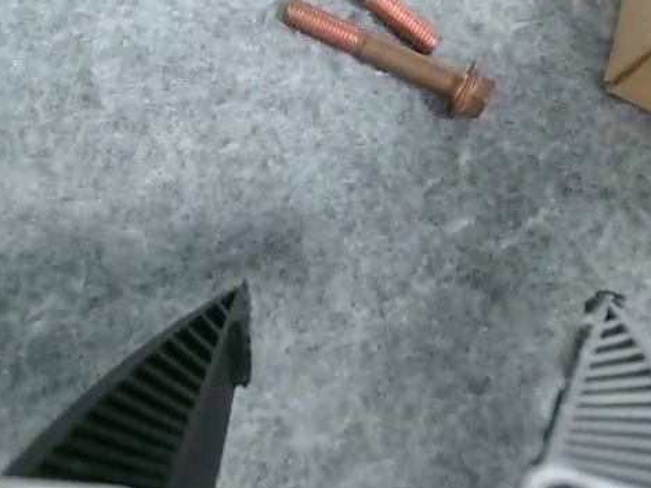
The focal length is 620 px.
viewer distance to the surface at (107, 445): 0.09 metres
the surface at (586, 162)–the surface at (625, 47) distance: 0.05 metres
distant one of the surface at (10, 130), the surface at (607, 185): the surface at (607, 185)
estimated depth of the surface at (586, 162): 0.23 metres
more distant: the surface at (379, 362) or the surface at (625, 47): the surface at (625, 47)
camera range to the surface at (583, 114): 0.23 metres
the surface at (607, 185) / the surface at (107, 445) distance: 0.20 metres
distance between the surface at (379, 362) and the surface at (10, 130): 0.13 metres
